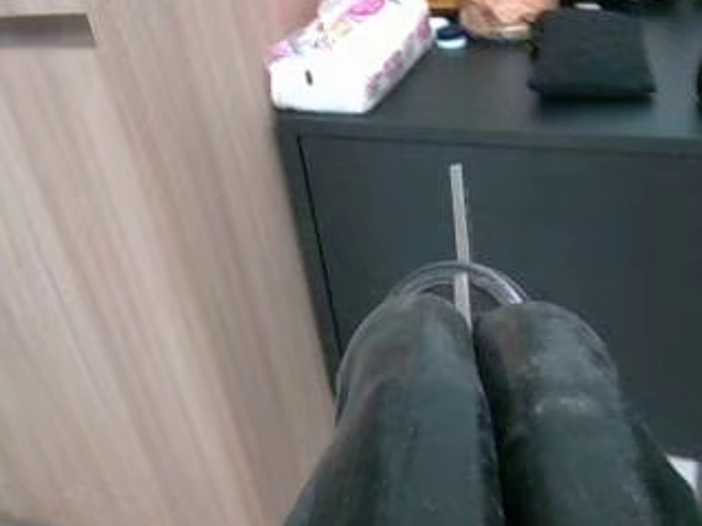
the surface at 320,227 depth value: 851 mm
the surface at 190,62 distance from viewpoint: 701 mm
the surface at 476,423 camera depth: 65 mm
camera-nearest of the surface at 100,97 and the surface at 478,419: The surface at 478,419
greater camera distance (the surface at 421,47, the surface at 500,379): The surface at 421,47
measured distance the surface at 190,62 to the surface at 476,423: 671 mm
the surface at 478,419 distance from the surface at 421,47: 837 mm
